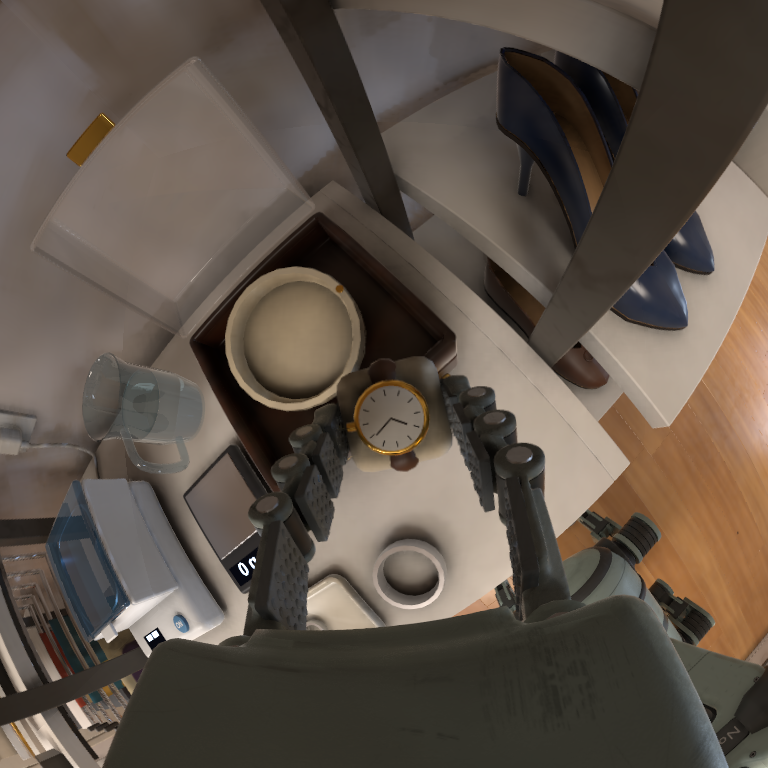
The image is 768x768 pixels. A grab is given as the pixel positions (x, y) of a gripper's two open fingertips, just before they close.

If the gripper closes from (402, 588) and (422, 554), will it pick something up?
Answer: No

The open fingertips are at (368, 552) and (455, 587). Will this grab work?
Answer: Yes

